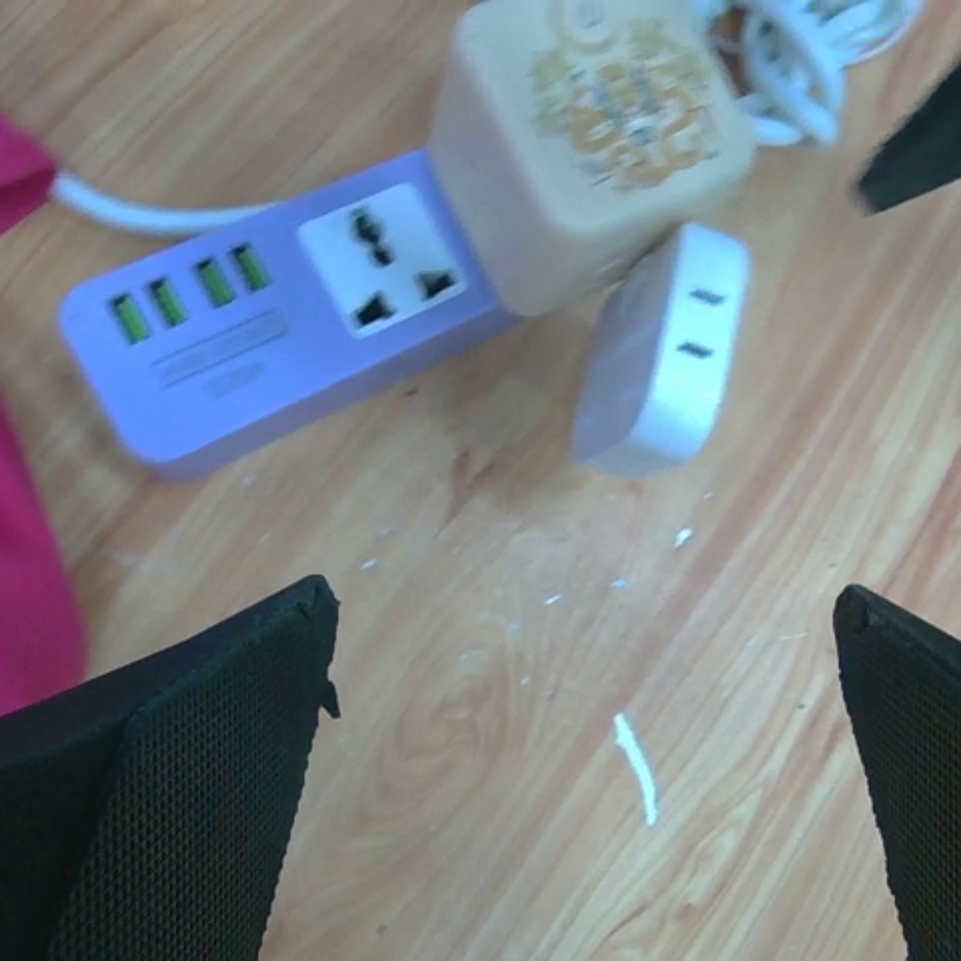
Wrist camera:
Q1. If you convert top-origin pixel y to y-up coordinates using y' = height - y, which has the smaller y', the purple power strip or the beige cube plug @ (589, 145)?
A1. the purple power strip

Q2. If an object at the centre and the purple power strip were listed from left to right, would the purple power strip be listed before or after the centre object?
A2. before

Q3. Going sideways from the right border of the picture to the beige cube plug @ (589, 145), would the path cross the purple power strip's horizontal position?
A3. no

